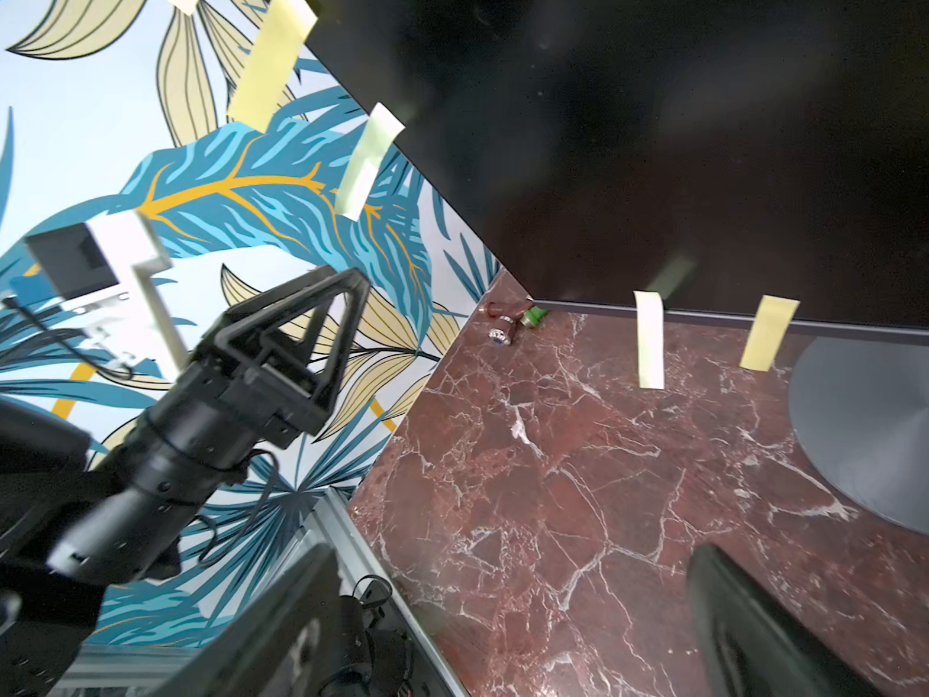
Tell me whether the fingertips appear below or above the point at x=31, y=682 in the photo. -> above
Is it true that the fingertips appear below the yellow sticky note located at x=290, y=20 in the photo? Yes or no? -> yes
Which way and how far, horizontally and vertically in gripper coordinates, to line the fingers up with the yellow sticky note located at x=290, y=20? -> 11.5 centimetres left and 13.2 centimetres up
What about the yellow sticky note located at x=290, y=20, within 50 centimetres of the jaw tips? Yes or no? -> yes
